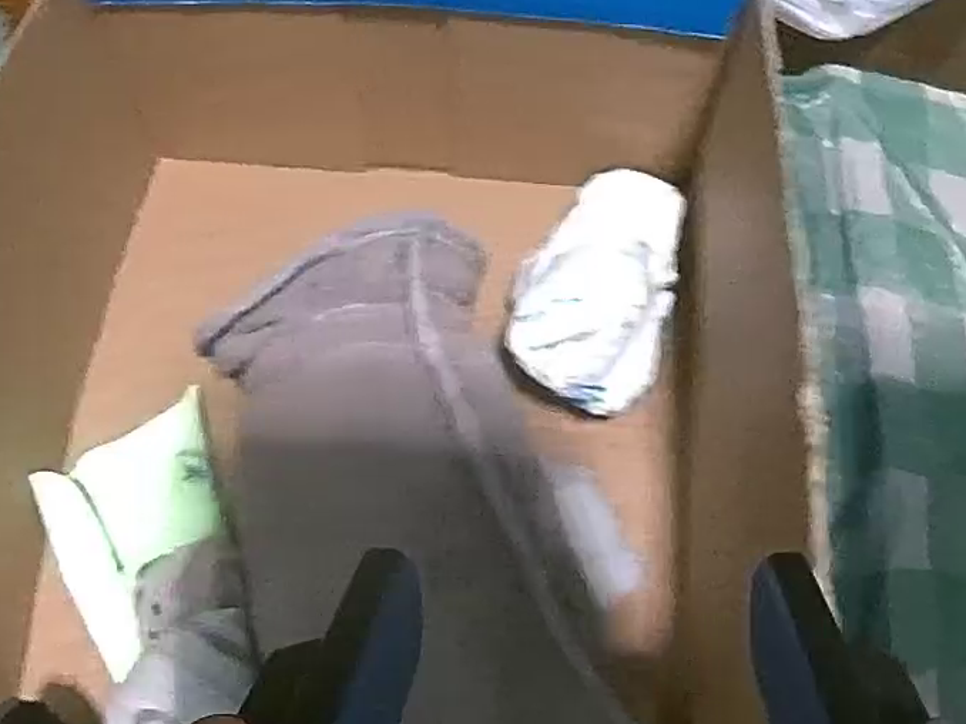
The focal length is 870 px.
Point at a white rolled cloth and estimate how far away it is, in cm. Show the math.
Pixel: (600, 298)
Edge pixels: (518, 269), (673, 309)
Apparent size = sqrt((673 - 518)^2 + (309 - 269)^2) = 160 px
Real size: about 5.0 cm
Distance = focal length * real size / apparent size = 870 * 5.0 / 160 = 27.2 cm
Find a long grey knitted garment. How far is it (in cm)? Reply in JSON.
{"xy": [443, 526], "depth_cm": 22.9}
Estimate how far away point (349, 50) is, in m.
0.272
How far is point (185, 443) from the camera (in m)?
0.272
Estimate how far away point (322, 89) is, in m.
0.289
